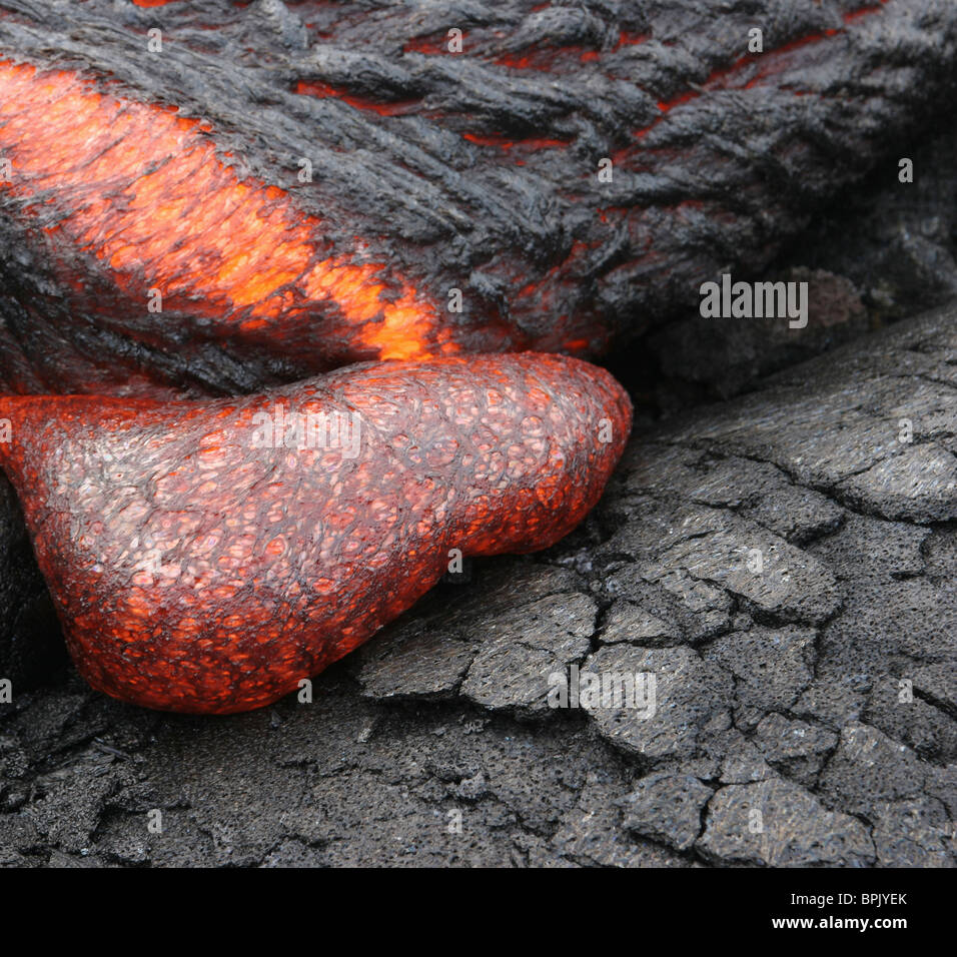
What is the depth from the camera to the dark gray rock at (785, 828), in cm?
85.6
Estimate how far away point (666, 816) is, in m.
0.88
